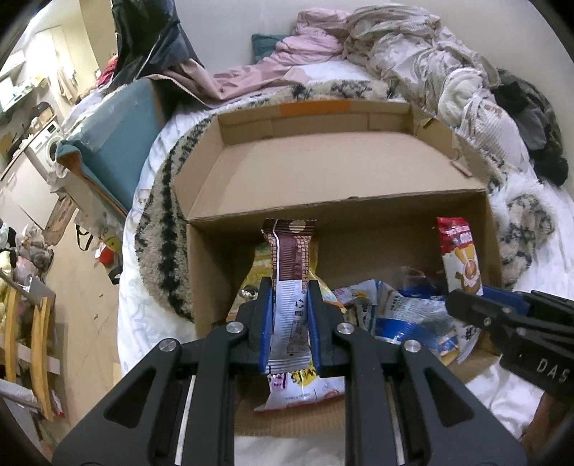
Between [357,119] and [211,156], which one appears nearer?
[211,156]

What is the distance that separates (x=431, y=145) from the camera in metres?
0.23

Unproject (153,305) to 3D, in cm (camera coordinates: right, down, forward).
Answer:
(-19.9, 11.1, 26.9)

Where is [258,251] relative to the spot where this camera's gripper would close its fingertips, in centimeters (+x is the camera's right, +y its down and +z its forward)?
(-2.5, -1.6, 6.0)

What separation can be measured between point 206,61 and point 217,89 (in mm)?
725

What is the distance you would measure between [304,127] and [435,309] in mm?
268

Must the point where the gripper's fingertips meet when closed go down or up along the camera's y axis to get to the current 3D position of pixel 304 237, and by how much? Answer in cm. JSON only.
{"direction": "up", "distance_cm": 3.1}

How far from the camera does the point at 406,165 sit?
190mm

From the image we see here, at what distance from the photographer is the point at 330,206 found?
158 mm

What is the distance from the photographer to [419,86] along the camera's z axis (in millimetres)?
489

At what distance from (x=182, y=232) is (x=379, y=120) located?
11.97 inches

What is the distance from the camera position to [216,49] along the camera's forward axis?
100.0 cm

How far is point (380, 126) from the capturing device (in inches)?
11.08

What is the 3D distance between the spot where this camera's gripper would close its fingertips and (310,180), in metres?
0.09

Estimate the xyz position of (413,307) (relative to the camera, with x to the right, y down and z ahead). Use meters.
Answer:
(0.110, 0.068, 0.163)

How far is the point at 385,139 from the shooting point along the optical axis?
0.821 ft

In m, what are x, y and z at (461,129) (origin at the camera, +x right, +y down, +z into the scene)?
(0.389, -0.225, 0.344)

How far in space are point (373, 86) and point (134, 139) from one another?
0.57 metres

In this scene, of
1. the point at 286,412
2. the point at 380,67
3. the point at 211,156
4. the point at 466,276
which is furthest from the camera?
the point at 380,67

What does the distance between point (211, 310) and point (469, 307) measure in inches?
7.38

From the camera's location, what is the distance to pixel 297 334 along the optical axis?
105mm

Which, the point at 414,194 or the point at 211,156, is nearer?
the point at 414,194

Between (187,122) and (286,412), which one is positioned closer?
(286,412)

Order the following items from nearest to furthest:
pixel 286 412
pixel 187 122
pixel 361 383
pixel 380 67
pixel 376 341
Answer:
pixel 361 383 → pixel 376 341 → pixel 286 412 → pixel 187 122 → pixel 380 67

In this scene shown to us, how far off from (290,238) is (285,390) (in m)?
0.13

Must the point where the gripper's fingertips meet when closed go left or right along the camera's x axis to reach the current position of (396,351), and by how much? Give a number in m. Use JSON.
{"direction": "right", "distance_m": 0.040}

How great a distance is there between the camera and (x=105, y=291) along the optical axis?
31.14 inches
